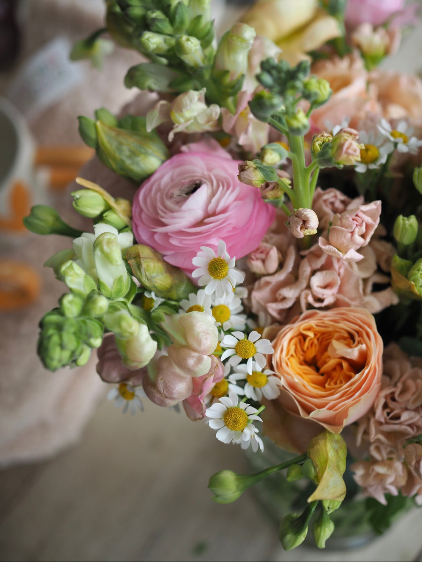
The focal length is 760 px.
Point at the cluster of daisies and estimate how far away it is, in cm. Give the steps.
Pixel: (229, 349)
Edges: (219, 241), (233, 442)
Span in the image = √((233 - 219)² + (442 - 241)²) = 201 px
Real span ≈ 8.0 cm
Depth = focal length · real span / span in the image = 760 · 8.0 / 201 = 30.2 cm
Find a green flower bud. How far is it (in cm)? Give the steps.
Pixel: (129, 151)
Edges: (96, 138), (162, 163)
Span in the image = √((162 - 96)² + (163 - 138)²) = 71 px
Real span ≈ 3.0 cm
Depth = focal length · real span / span in the image = 760 · 3.0 / 71 = 32.1 cm
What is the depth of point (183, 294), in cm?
31.9
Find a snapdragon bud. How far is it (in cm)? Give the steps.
Pixel: (110, 266)
Edges: (103, 232), (117, 298)
Span in the image = √((117 - 103)² + (298 - 232)²) = 67 px
Real span ≈ 2.6 cm
Depth = focal length · real span / span in the image = 760 · 2.6 / 67 = 29.5 cm
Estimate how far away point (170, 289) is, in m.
0.313
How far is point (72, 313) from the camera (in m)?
0.266
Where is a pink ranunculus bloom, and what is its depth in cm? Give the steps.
Pixel: (199, 209)
Edges: (133, 207), (274, 211)
Span in the image = √((274 - 133)² + (211 - 207)²) = 141 px
Real span ≈ 5.7 cm
Depth = focal length · real span / span in the image = 760 · 5.7 / 141 = 30.7 cm
